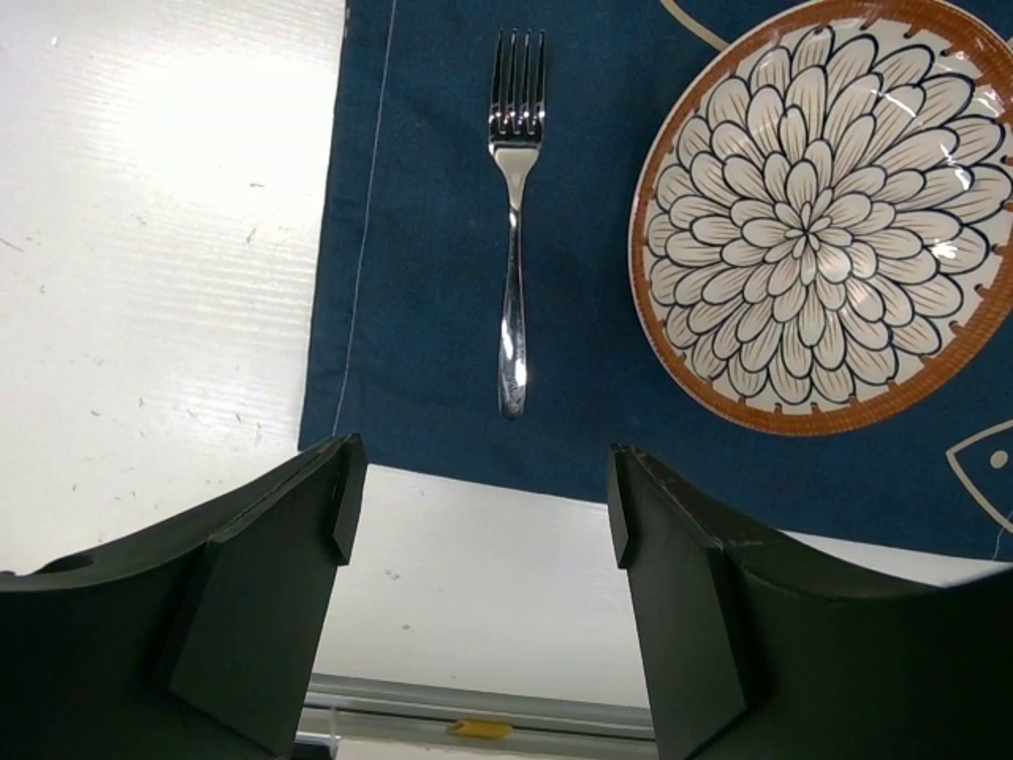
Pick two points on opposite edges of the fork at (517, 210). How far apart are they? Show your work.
Actual size: about 19.2 cm
Edges: (517, 32), (517, 417)
Size in the image = 417 - 32 = 385 px
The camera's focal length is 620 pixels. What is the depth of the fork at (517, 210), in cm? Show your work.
Depth = focal length * actual size / size in the image = 620 * 19.2 / 385 = 30.9 cm
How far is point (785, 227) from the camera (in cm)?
32.0
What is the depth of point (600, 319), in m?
0.34
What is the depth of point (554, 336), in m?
0.34
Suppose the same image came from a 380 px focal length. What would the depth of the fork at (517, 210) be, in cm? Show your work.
Depth = focal length * actual size / size in the image = 380 * 19.2 / 385 = 19.0 cm
